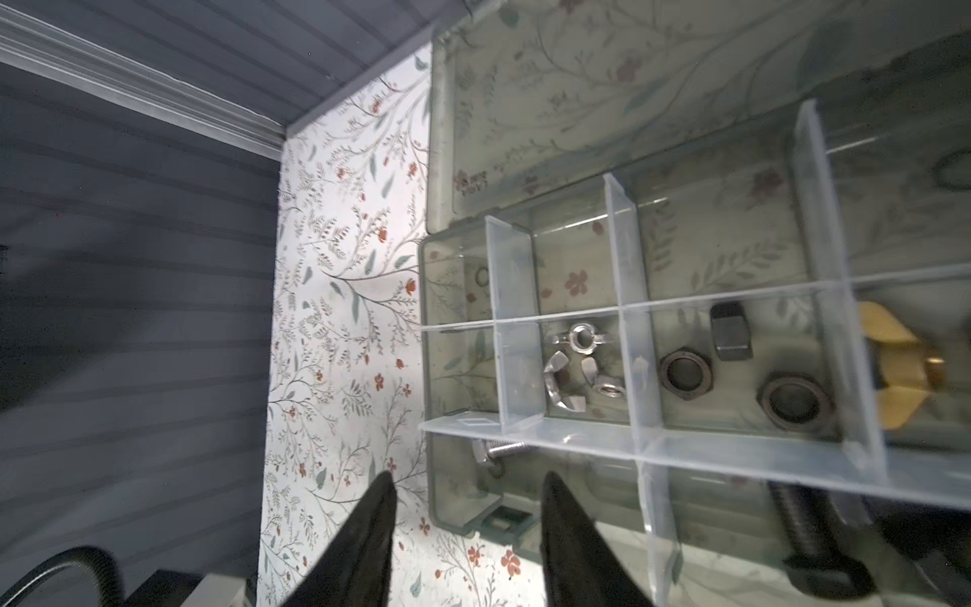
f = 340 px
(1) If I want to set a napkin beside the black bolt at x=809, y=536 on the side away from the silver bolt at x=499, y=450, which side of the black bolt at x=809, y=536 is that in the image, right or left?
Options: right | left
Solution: right
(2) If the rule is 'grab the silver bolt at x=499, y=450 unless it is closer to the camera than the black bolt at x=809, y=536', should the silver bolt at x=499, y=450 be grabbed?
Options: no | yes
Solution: yes
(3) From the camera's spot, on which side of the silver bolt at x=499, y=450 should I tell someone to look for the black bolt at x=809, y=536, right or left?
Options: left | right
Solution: right
